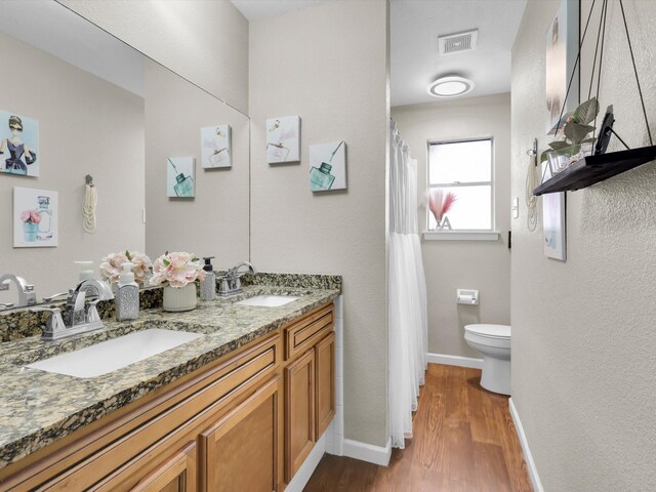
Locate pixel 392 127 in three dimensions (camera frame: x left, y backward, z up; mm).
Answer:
(-386, -2158, 713)

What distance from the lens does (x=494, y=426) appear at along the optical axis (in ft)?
7.61

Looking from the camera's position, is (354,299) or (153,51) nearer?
(153,51)

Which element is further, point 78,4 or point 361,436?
point 361,436

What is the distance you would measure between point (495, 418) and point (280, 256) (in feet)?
5.97

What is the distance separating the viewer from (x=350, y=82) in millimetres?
2016

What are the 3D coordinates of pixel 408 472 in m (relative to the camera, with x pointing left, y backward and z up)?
(-0.42, -1.88, -1.19)

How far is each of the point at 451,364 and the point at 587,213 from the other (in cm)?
268

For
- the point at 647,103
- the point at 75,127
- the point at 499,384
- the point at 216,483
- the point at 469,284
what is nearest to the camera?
the point at 647,103

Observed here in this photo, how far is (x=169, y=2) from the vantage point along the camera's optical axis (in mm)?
1694

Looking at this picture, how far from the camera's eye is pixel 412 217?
306cm

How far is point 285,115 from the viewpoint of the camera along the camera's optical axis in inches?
85.4

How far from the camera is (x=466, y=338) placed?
2947mm

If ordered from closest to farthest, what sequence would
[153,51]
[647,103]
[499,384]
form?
[647,103], [153,51], [499,384]

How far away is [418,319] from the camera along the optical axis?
281cm

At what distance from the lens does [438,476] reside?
1844 millimetres

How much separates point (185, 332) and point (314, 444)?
888mm

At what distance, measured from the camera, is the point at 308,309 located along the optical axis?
1595 mm

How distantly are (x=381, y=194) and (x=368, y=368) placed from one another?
97 centimetres

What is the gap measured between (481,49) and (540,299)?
1.87m

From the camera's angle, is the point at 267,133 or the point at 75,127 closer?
the point at 75,127

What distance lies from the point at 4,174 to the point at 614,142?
1.70 m

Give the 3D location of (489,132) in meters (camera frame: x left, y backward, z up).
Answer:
(-1.50, -3.33, 1.05)
